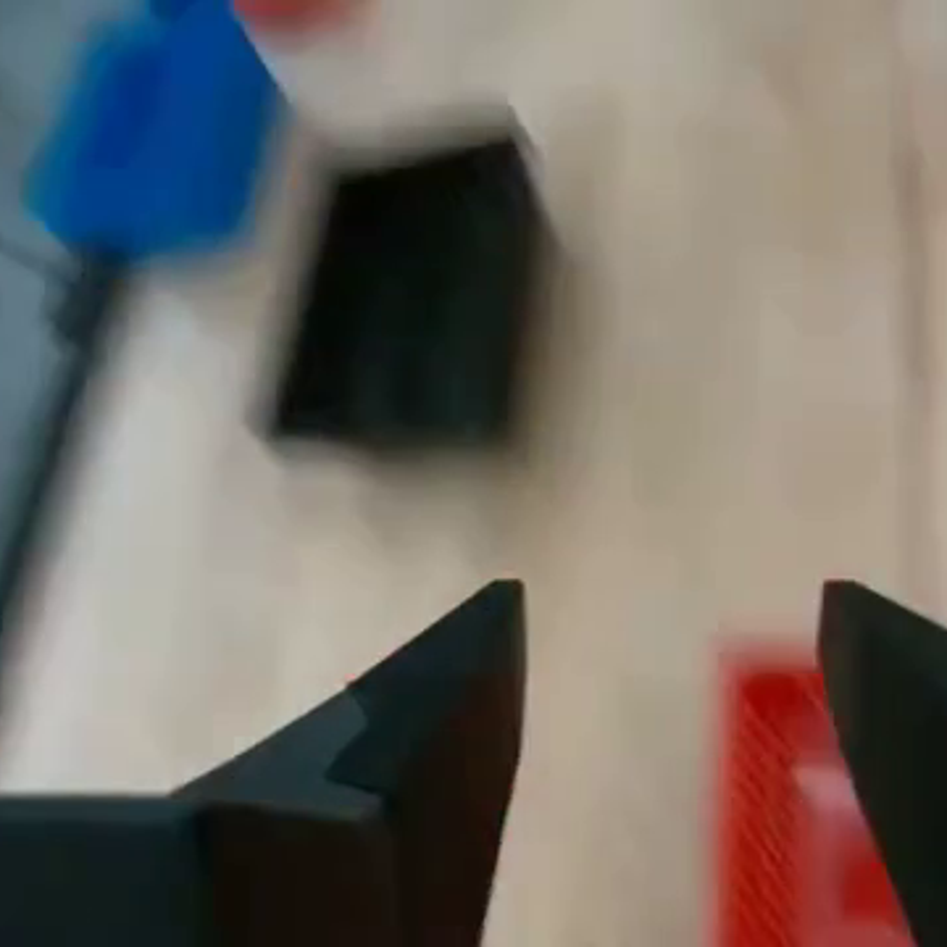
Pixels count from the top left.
Centering the tool tip on the red basket located at [806, 893] calls for a sideways translation of 0.057 meters to the right.
In the wrist camera image, pointing straight at the red basket located at [806, 893] requires the gripper to move down.
Measured along the approach axis, the fingertips are short of the red basket located at [806, 893] by 0.117 meters.
